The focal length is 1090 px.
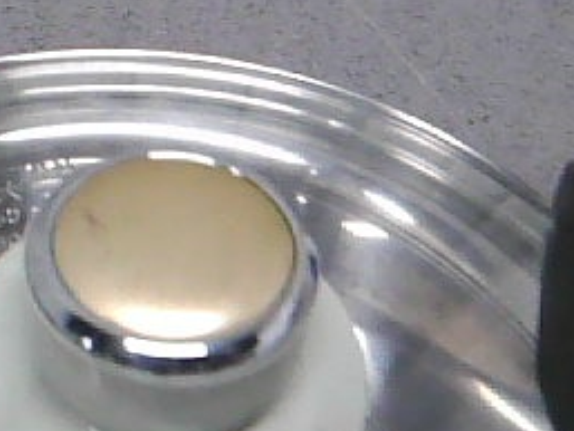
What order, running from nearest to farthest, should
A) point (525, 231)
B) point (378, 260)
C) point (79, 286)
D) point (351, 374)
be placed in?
1. point (79, 286)
2. point (351, 374)
3. point (525, 231)
4. point (378, 260)

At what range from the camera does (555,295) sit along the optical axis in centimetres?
11.3

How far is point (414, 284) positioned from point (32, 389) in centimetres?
12.8

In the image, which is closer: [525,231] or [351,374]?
[351,374]

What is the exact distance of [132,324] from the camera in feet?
0.531

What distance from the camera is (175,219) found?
0.176 m

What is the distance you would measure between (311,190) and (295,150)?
0.037ft

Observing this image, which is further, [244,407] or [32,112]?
[32,112]

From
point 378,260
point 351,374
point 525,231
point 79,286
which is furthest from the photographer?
point 378,260

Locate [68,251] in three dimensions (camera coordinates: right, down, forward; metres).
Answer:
(-0.033, 0.005, 0.169)

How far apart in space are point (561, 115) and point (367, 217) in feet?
0.899

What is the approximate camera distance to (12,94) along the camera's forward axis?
0.281 meters

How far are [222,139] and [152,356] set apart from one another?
0.138m

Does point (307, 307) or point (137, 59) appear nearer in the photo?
point (307, 307)

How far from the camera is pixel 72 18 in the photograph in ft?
1.738

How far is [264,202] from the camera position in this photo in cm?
18.2

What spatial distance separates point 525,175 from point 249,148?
234mm

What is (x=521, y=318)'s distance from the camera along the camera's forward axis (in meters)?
0.266

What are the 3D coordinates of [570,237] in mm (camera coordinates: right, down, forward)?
(28, 2, 111)

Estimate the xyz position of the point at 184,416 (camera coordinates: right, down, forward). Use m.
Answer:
(-0.015, 0.029, 0.168)

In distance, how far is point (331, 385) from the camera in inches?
7.52

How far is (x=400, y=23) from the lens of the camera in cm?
57.0

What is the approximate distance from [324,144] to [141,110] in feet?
0.163
